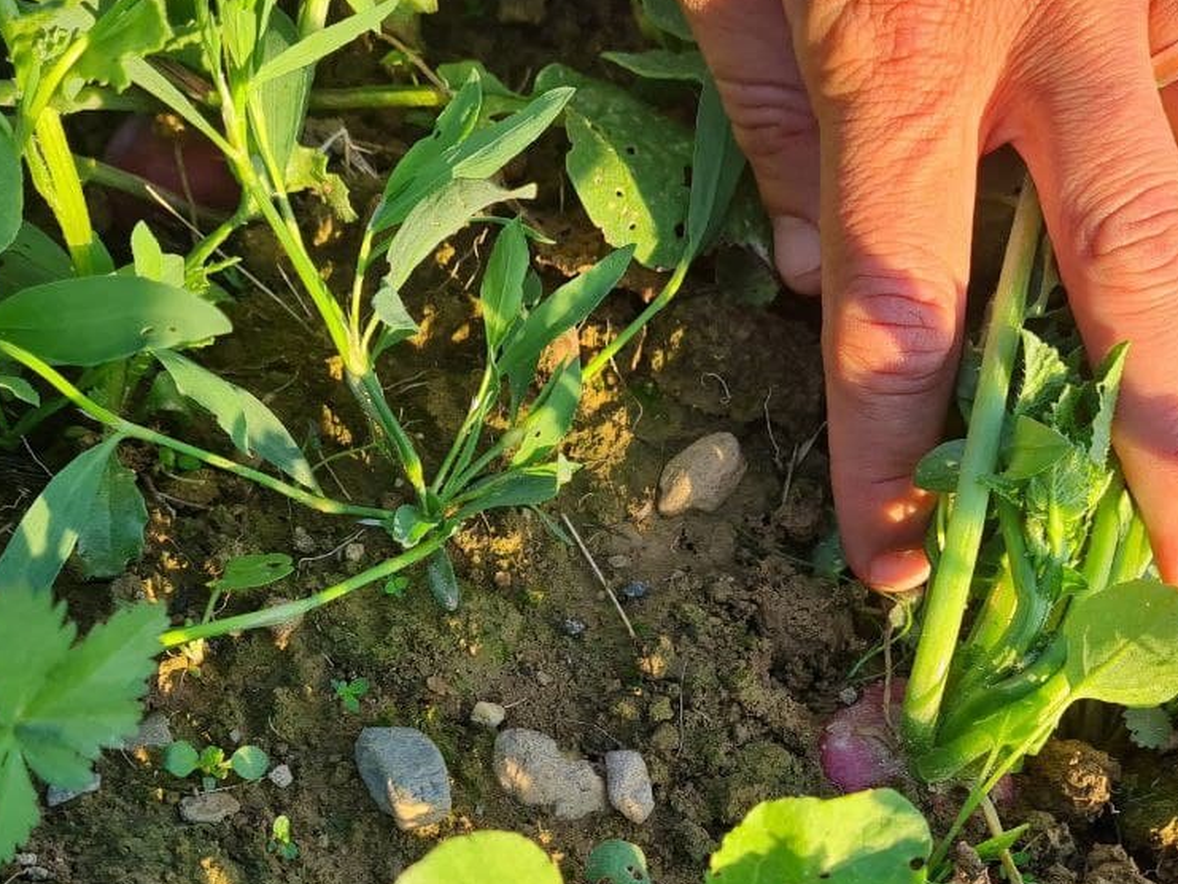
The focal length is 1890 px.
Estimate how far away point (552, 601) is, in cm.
28.8
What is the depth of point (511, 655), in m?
0.28
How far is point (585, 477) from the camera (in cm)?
30.1
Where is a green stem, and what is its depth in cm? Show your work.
Position in the image: (973, 480)
Edges: (916, 746), (1030, 180)
Size in pixels = √((1030 - 916)² + (746 - 180)²) = 577 px
Physical size ≈ 8.6 cm
Distance from the camera = focal length · physical size / size in pixels = 1890 · 8.6 / 577 = 28.2 cm
